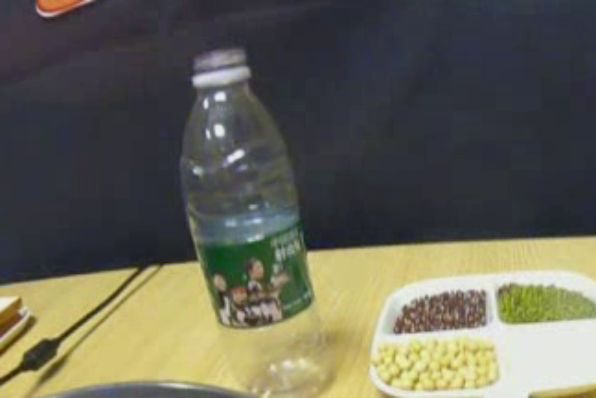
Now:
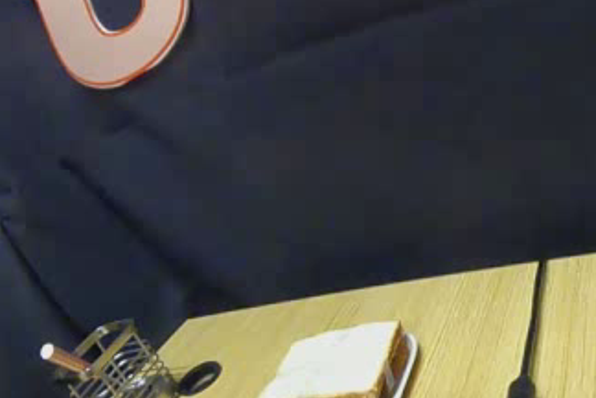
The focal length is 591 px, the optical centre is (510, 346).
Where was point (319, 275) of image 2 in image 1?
[21, 266]
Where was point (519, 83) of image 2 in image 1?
[163, 109]
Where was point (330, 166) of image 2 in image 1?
[33, 173]
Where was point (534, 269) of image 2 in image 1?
[149, 270]
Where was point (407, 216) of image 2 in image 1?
[80, 220]
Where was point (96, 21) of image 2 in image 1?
out of view
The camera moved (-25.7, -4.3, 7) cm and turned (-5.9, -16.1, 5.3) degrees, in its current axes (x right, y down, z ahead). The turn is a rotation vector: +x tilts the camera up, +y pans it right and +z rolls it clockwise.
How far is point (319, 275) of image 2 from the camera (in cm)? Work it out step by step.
Same point in image 1: (21, 266)
Lens distortion: too large to triangulate
Estimated depth: about 65.3 cm
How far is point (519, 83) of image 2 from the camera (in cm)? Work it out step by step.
Same point in image 1: (163, 109)
Lens distortion: too large to triangulate
Estimated depth: about 49.4 cm
